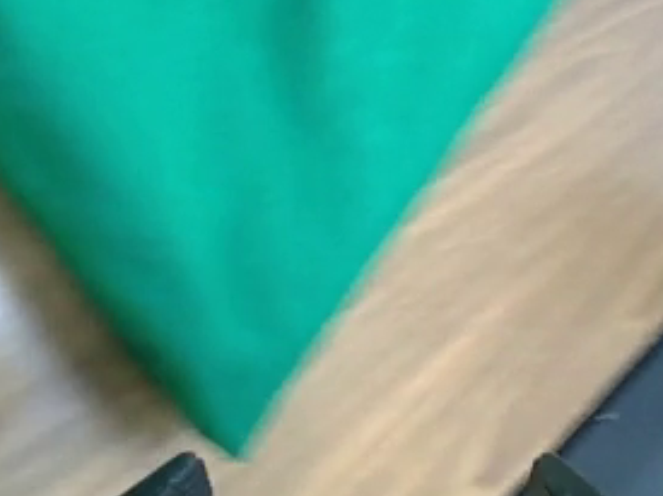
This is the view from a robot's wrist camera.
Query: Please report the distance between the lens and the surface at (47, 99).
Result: 17.2 cm or so.
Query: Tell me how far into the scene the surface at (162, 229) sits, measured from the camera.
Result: About 18.3 cm.
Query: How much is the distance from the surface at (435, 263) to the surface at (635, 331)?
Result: It comes to 12.7 cm.
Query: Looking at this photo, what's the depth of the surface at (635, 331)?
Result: The camera is 35.7 cm from the surface at (635, 331).
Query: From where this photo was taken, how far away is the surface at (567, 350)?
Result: Its depth is about 32.3 cm.
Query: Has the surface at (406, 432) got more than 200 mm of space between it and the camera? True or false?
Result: True
